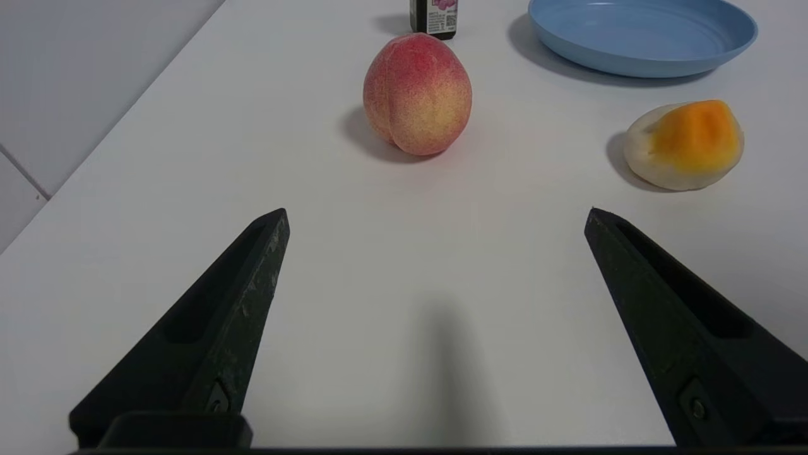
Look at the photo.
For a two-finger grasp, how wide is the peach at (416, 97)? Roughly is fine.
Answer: 7cm.
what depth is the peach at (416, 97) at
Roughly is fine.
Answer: 24cm.
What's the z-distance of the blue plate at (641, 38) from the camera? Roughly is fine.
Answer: 40cm.
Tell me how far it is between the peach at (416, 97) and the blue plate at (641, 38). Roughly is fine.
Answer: 30cm.
